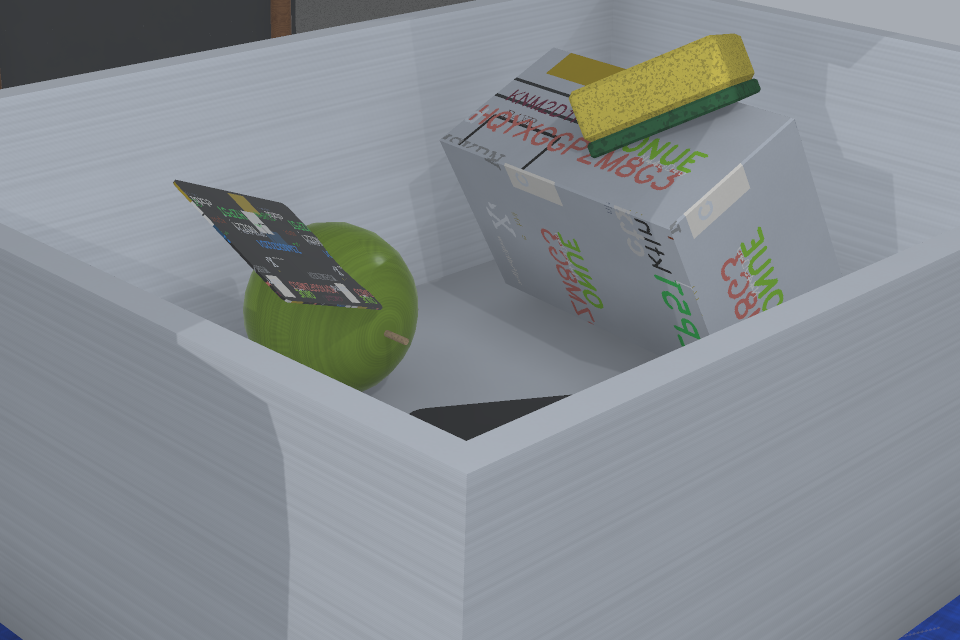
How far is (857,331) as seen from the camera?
41.7 centimetres

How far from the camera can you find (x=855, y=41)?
2.250 feet

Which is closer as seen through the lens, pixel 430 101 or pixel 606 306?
pixel 606 306

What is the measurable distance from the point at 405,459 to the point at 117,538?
12.1 centimetres

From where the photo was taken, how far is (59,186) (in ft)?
1.907

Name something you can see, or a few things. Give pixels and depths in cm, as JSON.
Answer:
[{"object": "box", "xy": [642, 210], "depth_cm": 58.5}]

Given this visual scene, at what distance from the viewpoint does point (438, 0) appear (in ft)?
18.902

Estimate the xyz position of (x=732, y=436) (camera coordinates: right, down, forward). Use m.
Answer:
(0.058, 0.027, 0.388)

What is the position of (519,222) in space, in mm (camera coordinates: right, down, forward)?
(16, -38, 663)

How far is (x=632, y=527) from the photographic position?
1.207 ft

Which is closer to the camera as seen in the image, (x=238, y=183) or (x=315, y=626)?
(x=315, y=626)

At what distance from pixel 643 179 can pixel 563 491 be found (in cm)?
27.0

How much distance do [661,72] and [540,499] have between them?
298 mm

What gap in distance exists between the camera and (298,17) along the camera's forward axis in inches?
214.92

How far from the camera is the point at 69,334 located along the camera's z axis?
16.25 inches

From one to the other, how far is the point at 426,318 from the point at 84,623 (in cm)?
27.3

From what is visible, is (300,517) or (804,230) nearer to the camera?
(300,517)

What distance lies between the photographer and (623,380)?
1.188 ft
